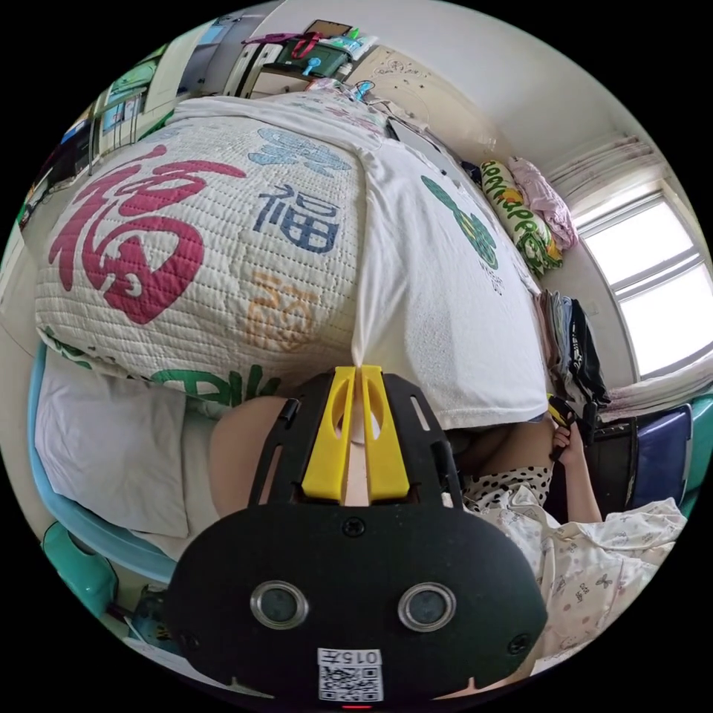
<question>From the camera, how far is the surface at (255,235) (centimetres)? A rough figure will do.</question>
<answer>Estimated at 16 cm.</answer>
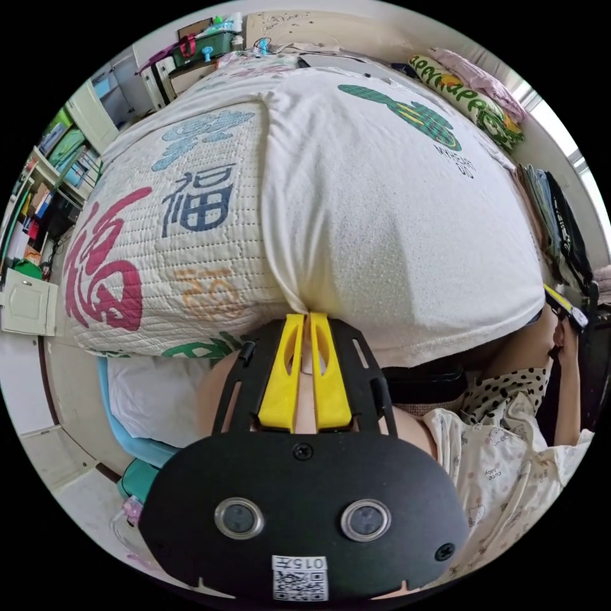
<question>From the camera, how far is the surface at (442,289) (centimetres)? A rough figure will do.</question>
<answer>Estimated at 16 cm.</answer>
